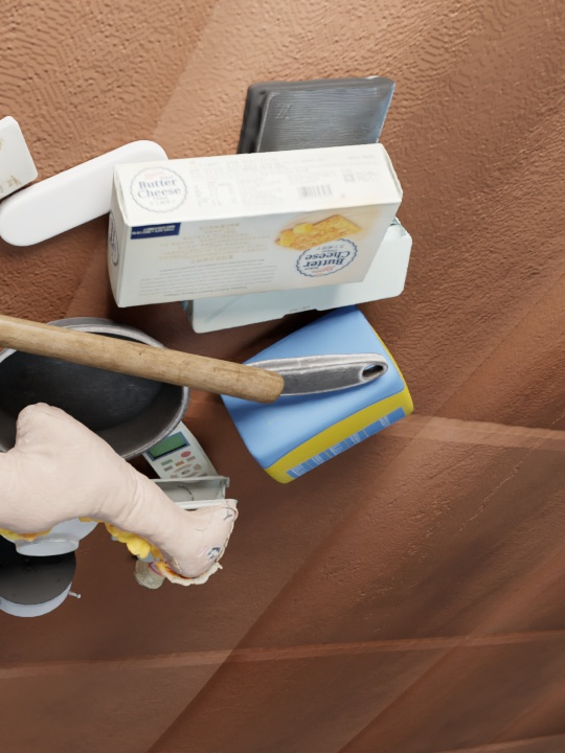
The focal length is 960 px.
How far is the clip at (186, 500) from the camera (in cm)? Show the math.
Endpoints: (106, 528), (228, 478)
True size ≈ 13.6 cm
Size in pixels = √((228 − 106)² + (528 − 478)²) = 132 px
Depth = focal length × true size ÷ size in pixels = 960 × 13.6 ÷ 132 = 98.9 cm
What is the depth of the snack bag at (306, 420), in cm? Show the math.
Endpoints: (241, 438), (391, 353)
True size ≈ 17.1 cm
Size in pixels = √((391 − 241)² + (438 − 353)²) = 172 px
Depth = focal length × true size ÷ size in pixels = 960 × 17.1 ÷ 172 = 95.4 cm
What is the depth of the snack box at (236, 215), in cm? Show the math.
Endpoints: (108, 237), (397, 210)
True size ≈ 22.1 cm
Size in pixels = √((397 − 108)² + (237 − 210)²) = 290 px
Depth = focal length × true size ÷ size in pixels = 960 × 22.1 ÷ 290 = 73.2 cm
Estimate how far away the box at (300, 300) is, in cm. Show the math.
Endpoints: (192, 329), (412, 241)
True size ≈ 20.3 cm
Size in pixels = √((412 − 192)² + (329 − 241)²) = 237 px
Depth = focal length × true size ÷ size in pixels = 960 × 20.3 ÷ 237 = 82.2 cm
